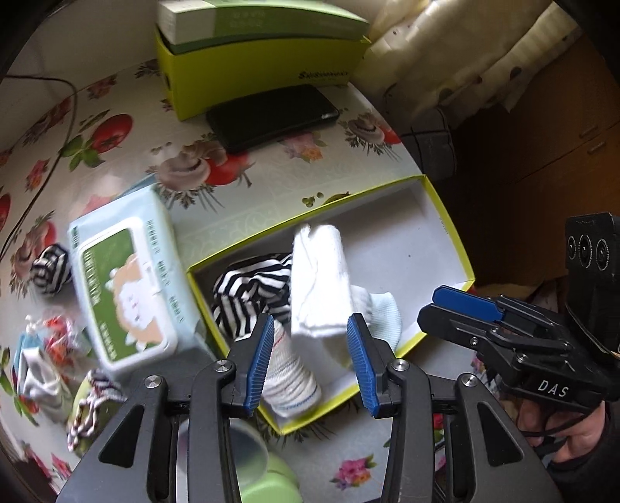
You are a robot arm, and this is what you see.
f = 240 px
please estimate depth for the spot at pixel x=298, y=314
Estimated at 16.1 centimeters.

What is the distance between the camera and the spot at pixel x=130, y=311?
About 11.4 centimeters from the camera.

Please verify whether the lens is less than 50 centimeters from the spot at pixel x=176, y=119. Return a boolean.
true

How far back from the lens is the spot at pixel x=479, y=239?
I'd say 81.7 centimeters.

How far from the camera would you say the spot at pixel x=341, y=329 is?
15.4 centimeters, roughly.

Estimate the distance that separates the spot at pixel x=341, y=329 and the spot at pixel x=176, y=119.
It comes to 29.0 centimeters.

